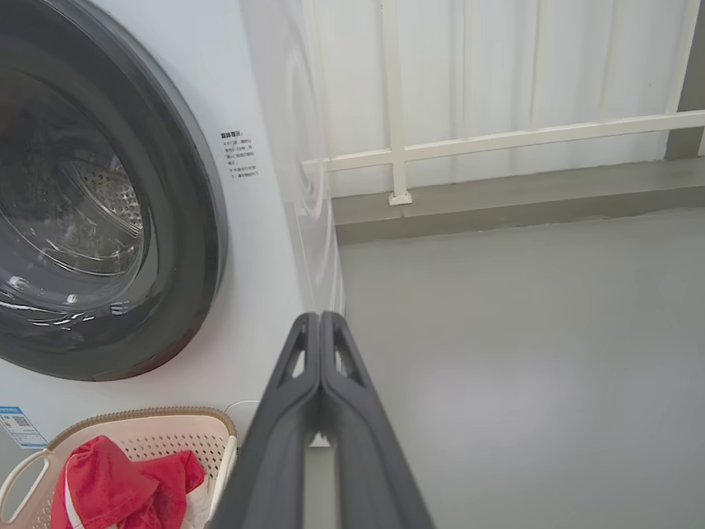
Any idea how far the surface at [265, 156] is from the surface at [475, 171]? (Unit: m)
1.222
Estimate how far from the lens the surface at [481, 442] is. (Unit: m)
0.640
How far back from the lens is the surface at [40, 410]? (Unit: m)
0.608
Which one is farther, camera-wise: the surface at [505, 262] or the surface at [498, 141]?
surface at [498, 141]
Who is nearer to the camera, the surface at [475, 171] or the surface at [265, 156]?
surface at [265, 156]
